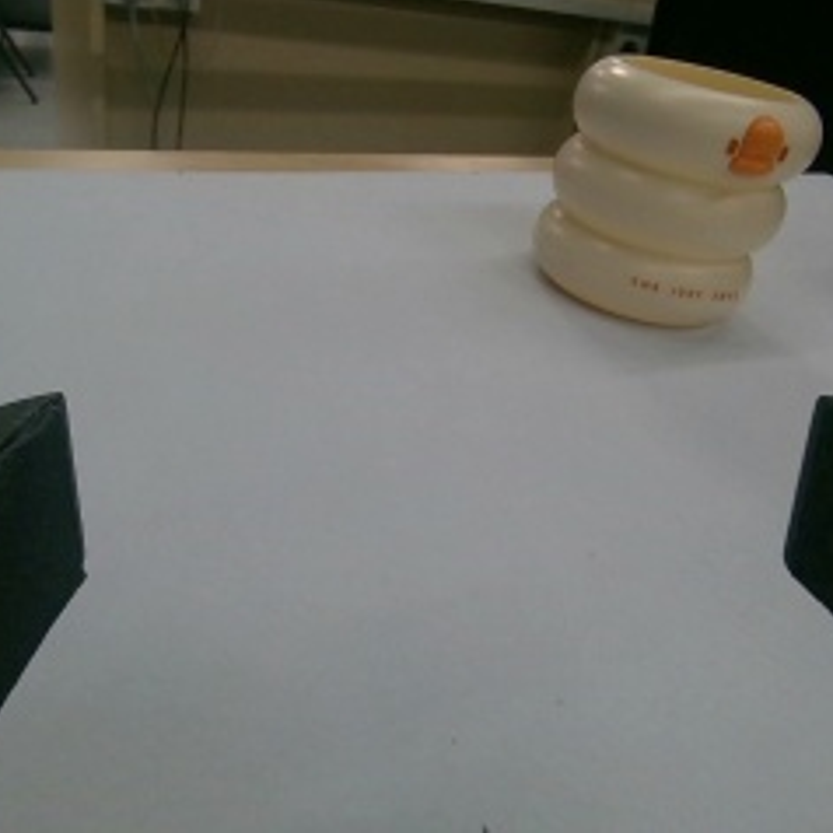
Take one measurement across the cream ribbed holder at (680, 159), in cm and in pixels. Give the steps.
True size ≈ 9.6 cm
Edges: (559, 158), (777, 224)
Size in the image = √((777 - 559)² + (224 - 158)²) = 228 px
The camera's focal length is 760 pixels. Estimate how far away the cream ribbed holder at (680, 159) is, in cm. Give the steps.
Distance from the camera = focal length × true size / size in the image = 760 × 9.6 / 228 = 32.0 cm
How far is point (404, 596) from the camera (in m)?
0.193
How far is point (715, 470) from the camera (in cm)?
26.2
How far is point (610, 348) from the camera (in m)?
0.328
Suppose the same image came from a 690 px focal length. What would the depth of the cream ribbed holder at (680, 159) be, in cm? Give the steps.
Distance from the camera = focal length × true size / size in the image = 690 × 9.6 / 228 = 29.1 cm
